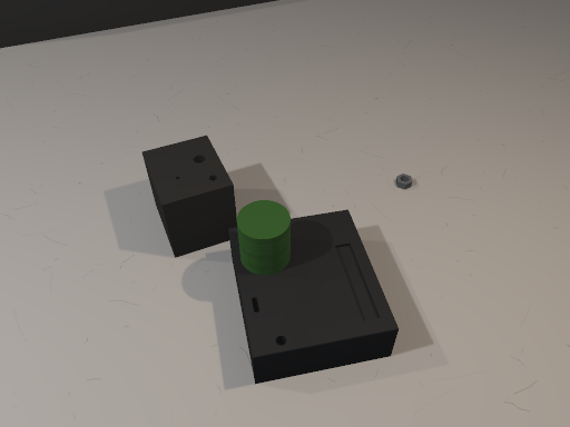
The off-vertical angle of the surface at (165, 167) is 90°.
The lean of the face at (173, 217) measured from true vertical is 0°.
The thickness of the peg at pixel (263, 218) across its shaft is 44 mm.
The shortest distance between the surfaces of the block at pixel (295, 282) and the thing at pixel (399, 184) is 102 mm.
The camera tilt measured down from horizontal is 46°.
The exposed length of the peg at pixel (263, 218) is 47 mm.
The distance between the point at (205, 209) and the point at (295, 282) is 115 mm.
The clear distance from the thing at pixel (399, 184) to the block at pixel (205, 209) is 190 mm.
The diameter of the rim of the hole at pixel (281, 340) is 8 mm.
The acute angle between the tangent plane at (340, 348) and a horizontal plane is 90°.
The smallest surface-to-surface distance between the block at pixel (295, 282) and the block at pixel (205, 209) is 23 mm.
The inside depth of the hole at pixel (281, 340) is 10 mm.
